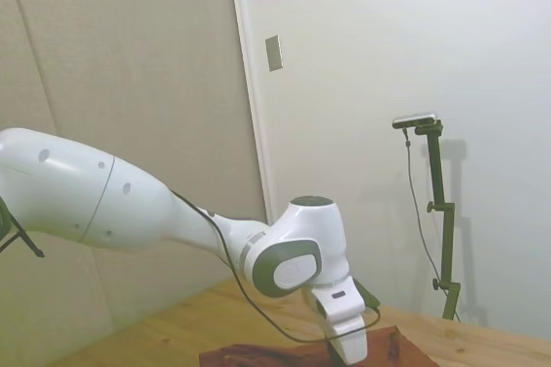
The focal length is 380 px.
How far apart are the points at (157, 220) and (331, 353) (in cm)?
41.8
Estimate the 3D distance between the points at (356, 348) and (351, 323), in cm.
3.9
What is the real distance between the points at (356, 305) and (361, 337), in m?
0.051
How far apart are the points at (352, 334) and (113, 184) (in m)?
0.389
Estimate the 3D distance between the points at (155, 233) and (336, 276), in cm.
28.3
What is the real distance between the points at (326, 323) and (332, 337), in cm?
2.8
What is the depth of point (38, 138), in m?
0.387
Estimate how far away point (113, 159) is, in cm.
44.7
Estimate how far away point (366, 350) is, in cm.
59.3
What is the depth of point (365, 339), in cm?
58.8
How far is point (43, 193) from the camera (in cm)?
37.9
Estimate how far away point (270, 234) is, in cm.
55.8
